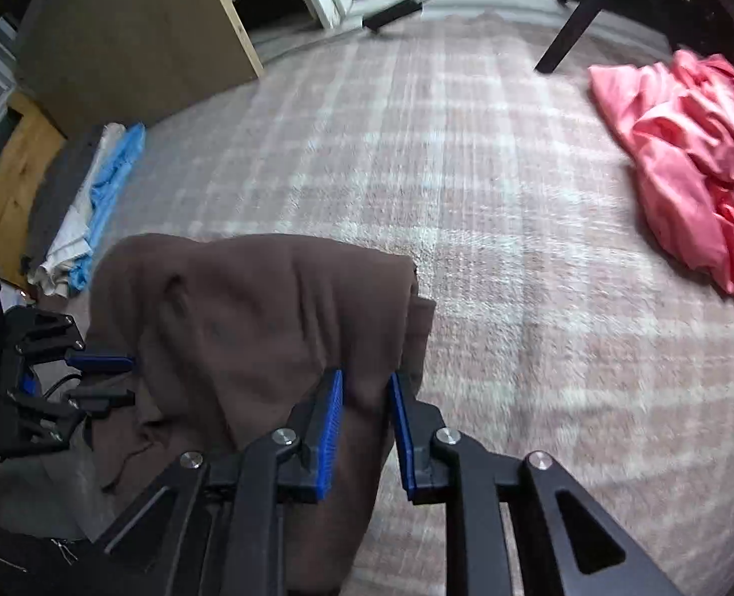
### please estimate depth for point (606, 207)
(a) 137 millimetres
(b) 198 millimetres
a

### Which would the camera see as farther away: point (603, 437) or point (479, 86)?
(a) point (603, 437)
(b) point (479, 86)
b

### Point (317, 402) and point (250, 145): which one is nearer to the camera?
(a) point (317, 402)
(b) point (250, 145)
a

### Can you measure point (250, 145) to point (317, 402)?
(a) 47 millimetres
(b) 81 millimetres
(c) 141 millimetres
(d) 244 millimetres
d

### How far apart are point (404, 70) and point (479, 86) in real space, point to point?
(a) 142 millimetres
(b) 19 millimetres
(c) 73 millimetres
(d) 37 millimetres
c

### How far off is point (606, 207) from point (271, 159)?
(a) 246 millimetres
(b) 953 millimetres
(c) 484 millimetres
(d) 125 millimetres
a

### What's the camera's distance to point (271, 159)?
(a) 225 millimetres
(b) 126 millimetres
a

